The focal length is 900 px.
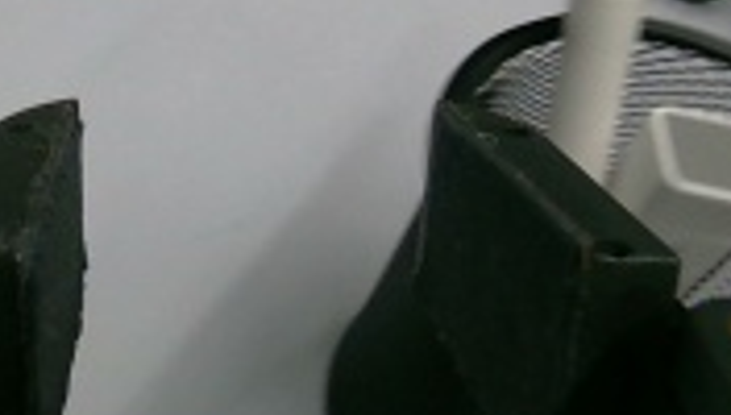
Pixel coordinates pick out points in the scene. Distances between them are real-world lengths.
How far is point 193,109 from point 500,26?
0.12 meters

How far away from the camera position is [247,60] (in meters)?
0.29

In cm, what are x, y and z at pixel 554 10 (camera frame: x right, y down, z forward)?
(6.7, -7.3, 34.5)

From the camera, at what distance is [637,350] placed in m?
0.08

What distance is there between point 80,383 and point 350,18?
161 millimetres

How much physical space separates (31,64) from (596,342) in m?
0.23

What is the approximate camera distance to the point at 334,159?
277 mm

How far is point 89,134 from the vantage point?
0.26 meters

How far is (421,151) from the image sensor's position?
0.29m

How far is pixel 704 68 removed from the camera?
19.2 cm

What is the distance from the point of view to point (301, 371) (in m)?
0.23

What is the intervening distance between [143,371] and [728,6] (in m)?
0.27

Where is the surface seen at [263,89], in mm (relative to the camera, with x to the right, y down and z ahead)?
(-33, -38, 286)

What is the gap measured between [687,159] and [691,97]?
0.074ft

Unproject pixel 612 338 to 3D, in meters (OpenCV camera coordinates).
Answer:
(0.019, 0.010, 0.079)

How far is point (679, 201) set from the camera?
172 millimetres

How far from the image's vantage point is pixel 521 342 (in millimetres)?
86

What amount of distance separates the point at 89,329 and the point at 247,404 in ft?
0.14
